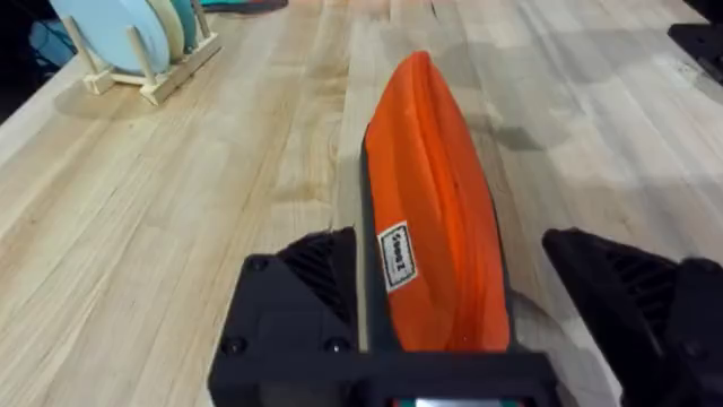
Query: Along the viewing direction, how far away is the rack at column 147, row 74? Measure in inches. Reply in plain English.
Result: From the viewpoint of this photo, the rack at column 147, row 74 is 15.4 inches away.
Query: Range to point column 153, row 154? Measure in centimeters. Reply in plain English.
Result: The range from the camera to point column 153, row 154 is 34.9 centimeters.
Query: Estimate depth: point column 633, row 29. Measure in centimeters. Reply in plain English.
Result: The z-distance from the camera to point column 633, row 29 is 50.6 centimeters.
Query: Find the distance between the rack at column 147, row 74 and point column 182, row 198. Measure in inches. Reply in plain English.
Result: As the crow flies, the rack at column 147, row 74 to point column 182, row 198 is 6.2 inches.
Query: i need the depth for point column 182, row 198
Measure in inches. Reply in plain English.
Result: The distance between the lens and point column 182, row 198 is 12.3 inches.
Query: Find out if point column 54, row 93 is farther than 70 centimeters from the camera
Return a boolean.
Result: False
